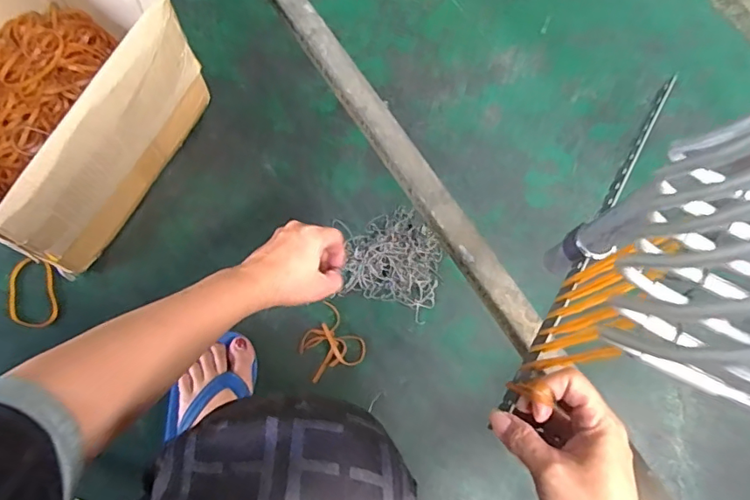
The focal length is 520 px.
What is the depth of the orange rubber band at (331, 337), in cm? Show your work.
Opposite edges: (324, 301), (352, 366)
Actual span ~ 9.0 cm
Apparent span = sqrt((352 - 324)**2 + (366 - 301)**2) = 71 px
Distance = focal length * actual span / apparent span = 520 * 9.0 / 71 = 65.9 cm
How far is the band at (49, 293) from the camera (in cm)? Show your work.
Opposite edges: (31, 258), (31, 329)
Actual span ~ 9.0 cm
Apparent span = 329 - 258 = 71 px
Distance = focal length * actual span / apparent span = 520 * 9.0 / 71 = 65.9 cm
